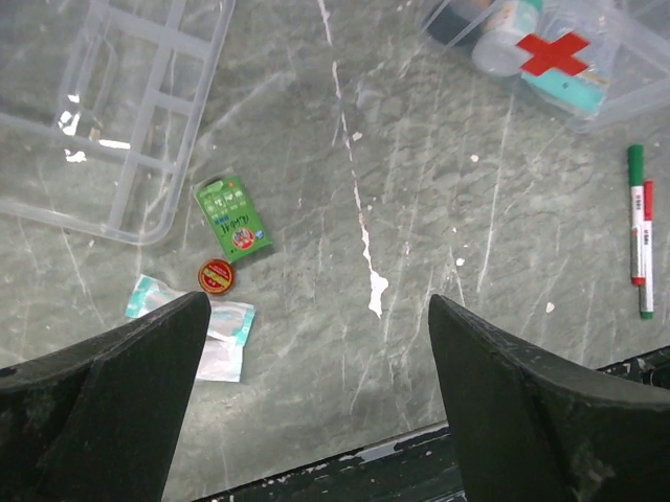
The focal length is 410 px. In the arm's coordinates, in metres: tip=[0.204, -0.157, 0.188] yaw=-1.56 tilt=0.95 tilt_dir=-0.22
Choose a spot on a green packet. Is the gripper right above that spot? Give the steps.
Green packet: at (224, 199)
Going straight down, the gripper lands at: (270, 288)
Offset right in the image ≈ -0.036 m
Offset up in the image ≈ 0.063 m
Image right, in the arm's axes = (cos(yaw), sin(yaw)) = (cos(-1.56), sin(-1.56)) = (0.011, -1.000)
Image up, in the arm's axes = (-sin(yaw), cos(yaw)) = (1.000, 0.011)
Move = offset right × image right + offset up × image up = -0.036 × (0.011, -1.000) + 0.063 × (1.000, 0.011) = (0.063, 0.037) m
Goal = tip + move = (0.204, -0.157) + (0.063, 0.037) = (0.267, -0.120) m
Length of the move = √(0.063² + 0.037²) = 0.073 m
Lined up (within 0.02 m)? 0.073 ≥ 0.02, so no
